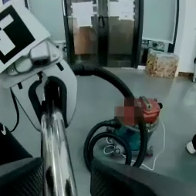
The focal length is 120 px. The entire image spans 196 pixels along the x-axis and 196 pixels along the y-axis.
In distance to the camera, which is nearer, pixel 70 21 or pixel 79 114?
pixel 79 114

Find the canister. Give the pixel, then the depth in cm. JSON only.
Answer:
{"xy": [147, 115], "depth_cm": 79.7}

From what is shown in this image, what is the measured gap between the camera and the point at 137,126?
80.7 centimetres

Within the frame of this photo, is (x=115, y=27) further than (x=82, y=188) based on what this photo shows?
Yes

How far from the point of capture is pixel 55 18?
2393 mm

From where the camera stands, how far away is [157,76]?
2694 millimetres

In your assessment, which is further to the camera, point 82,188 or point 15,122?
point 15,122

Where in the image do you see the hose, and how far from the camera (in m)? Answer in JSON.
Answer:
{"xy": [93, 142], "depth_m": 0.853}

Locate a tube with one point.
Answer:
(55, 173)

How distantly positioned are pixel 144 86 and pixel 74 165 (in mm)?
1878

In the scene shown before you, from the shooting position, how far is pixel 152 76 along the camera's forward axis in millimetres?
2650

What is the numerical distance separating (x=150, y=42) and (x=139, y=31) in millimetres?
448

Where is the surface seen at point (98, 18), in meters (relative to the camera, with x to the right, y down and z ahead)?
(0.088, -1.829, 2.452)

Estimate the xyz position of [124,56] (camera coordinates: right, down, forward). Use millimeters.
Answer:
(693, -1032, 2946)

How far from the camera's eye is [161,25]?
2.583m

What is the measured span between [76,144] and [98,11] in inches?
108.76

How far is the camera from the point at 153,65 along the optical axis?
8.446ft

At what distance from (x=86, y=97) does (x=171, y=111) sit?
124.6 centimetres

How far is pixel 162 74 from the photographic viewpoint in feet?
8.776

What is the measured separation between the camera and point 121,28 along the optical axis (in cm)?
258.5
